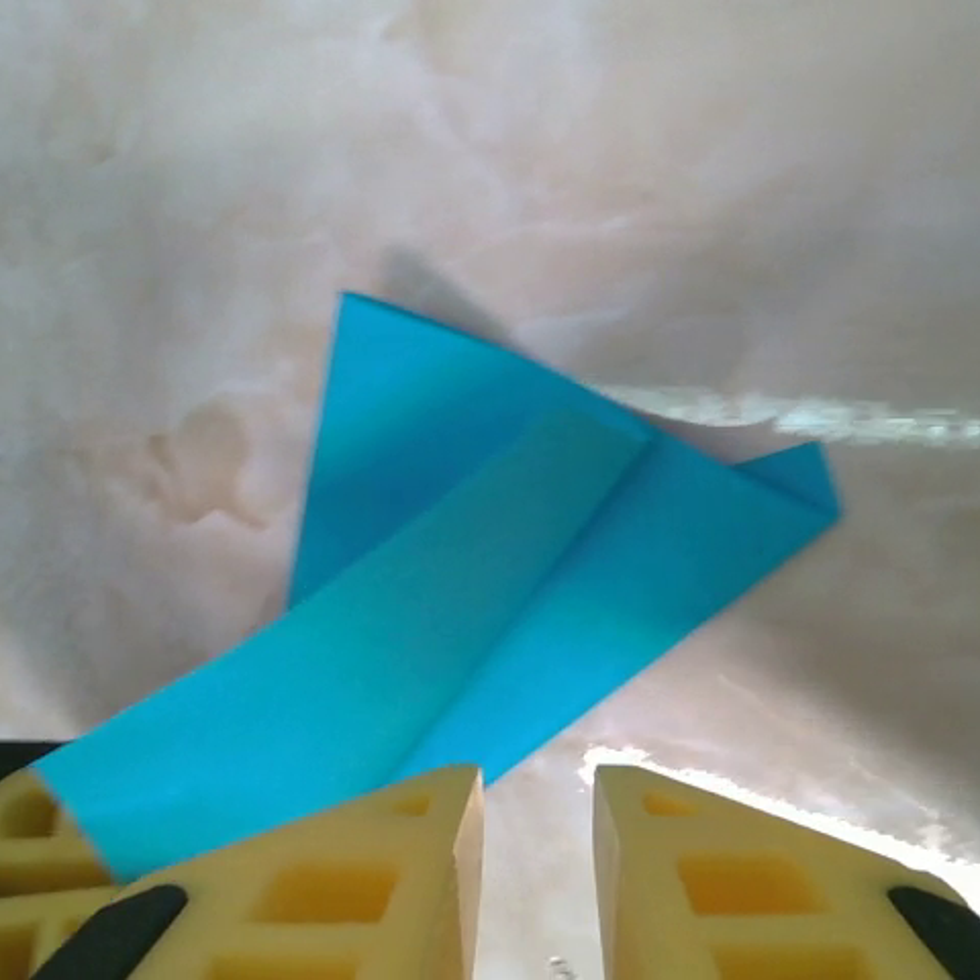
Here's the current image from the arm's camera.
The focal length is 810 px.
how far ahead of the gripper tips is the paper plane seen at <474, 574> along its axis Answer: Roughly 37 mm
